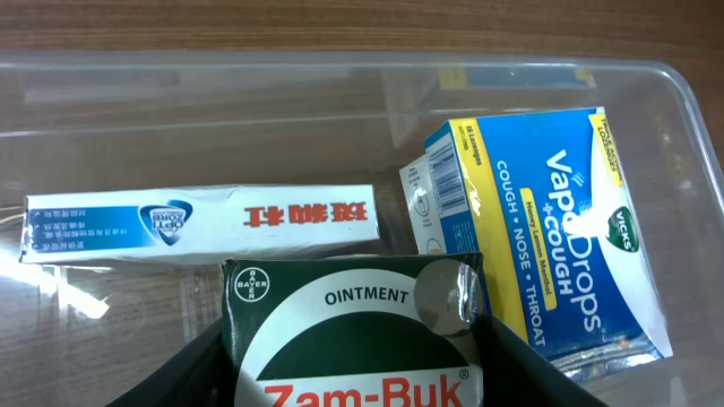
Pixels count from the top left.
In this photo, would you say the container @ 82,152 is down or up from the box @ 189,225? up
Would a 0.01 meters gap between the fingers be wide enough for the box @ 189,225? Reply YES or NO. NO
